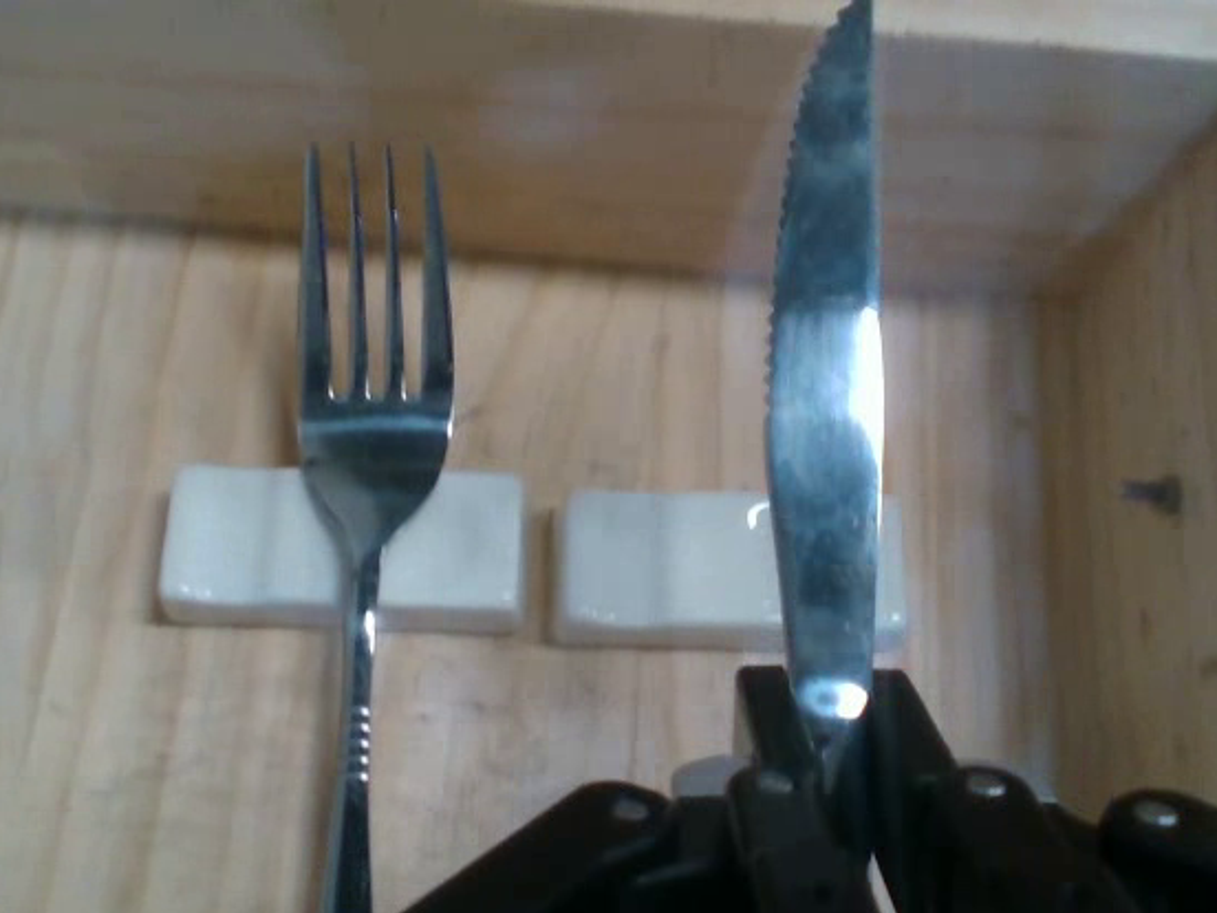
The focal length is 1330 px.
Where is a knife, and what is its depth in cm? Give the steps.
Location: (830, 417)
Opposite edges: (770, 395), (882, 395)
Size in the image = 882 − 770 = 112 px
Physical size ≈ 1.4 cm
Distance = focal length × physical size ÷ size in the image = 1330 × 1.4 ÷ 112 = 16.6 cm
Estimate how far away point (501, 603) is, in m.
0.28
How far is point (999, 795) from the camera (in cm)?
13.5
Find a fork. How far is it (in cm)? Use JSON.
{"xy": [371, 417], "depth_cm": 27.8}
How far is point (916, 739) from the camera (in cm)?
15.6
